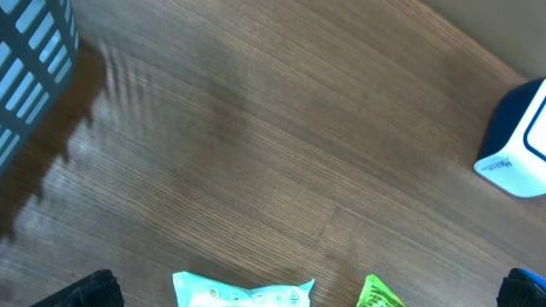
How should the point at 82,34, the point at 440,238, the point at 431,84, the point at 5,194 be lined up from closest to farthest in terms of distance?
the point at 5,194, the point at 82,34, the point at 440,238, the point at 431,84

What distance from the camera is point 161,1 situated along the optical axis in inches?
15.21

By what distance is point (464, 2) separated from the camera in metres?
0.436

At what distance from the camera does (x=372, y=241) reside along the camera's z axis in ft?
1.278

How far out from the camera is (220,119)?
37.8 centimetres

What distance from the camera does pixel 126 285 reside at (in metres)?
0.335

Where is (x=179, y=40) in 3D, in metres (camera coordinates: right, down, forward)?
(-0.090, -0.110, 0.383)

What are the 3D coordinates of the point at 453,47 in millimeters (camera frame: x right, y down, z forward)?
(227, -133, 458)

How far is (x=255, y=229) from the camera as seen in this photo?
366mm

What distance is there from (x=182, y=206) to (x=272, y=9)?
22.4 centimetres

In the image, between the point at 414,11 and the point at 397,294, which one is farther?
the point at 414,11

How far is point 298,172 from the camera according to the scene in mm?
385

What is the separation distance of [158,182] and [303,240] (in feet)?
0.478

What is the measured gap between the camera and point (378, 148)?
410 millimetres

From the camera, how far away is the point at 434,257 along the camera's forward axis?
40.2cm

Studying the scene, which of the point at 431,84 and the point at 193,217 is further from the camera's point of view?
the point at 431,84

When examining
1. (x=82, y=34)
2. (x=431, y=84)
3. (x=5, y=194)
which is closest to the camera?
(x=5, y=194)

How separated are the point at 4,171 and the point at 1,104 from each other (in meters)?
0.087

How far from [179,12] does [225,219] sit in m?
0.208

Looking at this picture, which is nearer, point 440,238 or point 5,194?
point 5,194

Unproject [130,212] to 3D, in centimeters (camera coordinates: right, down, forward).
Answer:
(-12.3, 5.1, 34.6)

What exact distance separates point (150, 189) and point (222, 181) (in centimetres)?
6.4

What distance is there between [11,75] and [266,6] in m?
0.245
